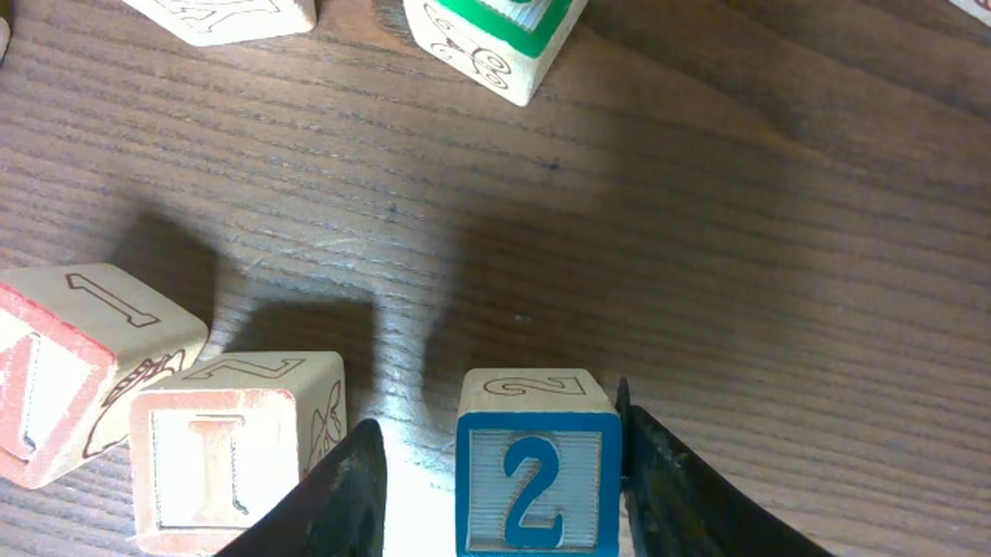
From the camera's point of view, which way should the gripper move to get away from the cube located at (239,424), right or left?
Right.
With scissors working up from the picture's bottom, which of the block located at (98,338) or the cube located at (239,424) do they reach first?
The cube.
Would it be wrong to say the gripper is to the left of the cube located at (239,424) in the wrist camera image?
Yes.
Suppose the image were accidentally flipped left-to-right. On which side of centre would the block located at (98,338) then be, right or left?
Right.
